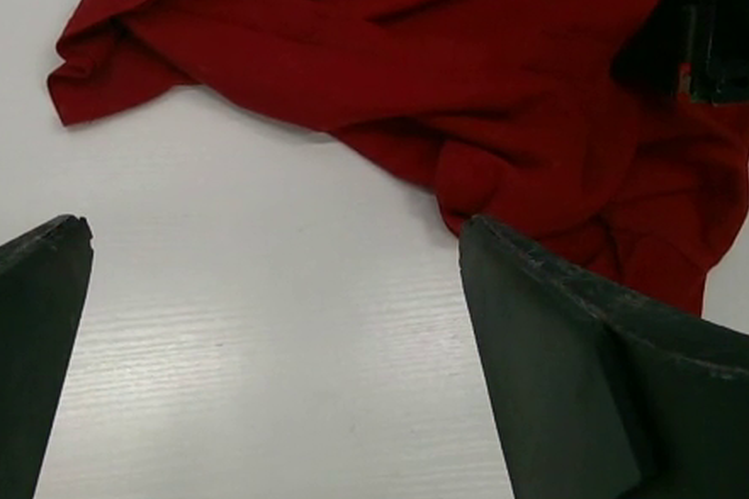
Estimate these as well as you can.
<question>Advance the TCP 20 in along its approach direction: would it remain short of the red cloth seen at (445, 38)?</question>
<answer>no</answer>
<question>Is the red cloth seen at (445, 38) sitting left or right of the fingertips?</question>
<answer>That's right.</answer>
